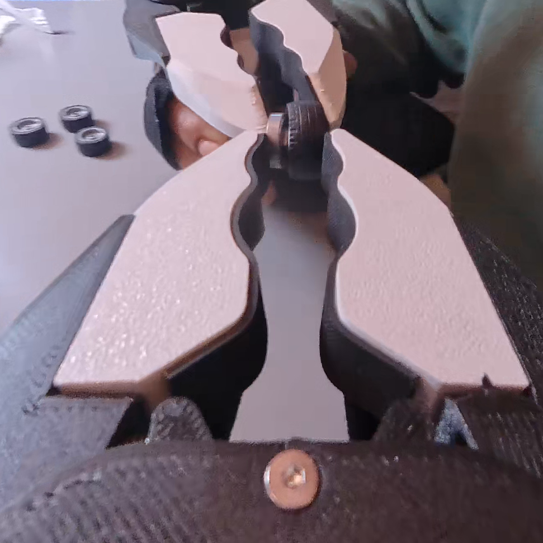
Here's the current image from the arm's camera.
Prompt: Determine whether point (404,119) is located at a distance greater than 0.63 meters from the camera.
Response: no

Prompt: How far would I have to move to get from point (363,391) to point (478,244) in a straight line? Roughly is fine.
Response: 0.04 meters

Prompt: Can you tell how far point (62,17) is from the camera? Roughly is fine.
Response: 0.49 meters

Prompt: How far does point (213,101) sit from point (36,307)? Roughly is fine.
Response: 0.09 meters

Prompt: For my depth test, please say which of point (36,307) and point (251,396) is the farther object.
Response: point (251,396)

